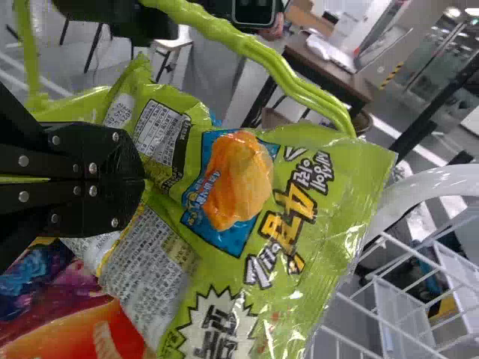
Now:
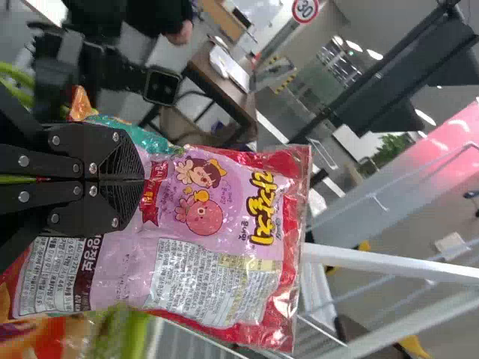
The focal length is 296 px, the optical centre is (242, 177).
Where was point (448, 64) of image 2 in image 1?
out of view
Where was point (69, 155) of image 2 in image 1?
on the gripper
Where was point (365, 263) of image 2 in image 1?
out of view
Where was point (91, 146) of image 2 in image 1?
on the gripper
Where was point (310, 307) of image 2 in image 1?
[474, 330]
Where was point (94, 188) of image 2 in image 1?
on the gripper
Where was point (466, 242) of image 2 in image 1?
out of view
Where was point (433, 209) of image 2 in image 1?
out of view
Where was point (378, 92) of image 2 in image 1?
out of view
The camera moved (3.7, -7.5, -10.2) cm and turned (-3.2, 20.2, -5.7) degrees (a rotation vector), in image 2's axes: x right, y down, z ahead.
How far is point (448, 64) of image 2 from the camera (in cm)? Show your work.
Same point in image 1: out of view, so can't triangulate
Depth by eye ≈ 146.3 cm
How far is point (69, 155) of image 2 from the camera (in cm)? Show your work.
Same point in image 1: it moves with the camera, so can't triangulate
Depth by eye ≈ 11.2 cm
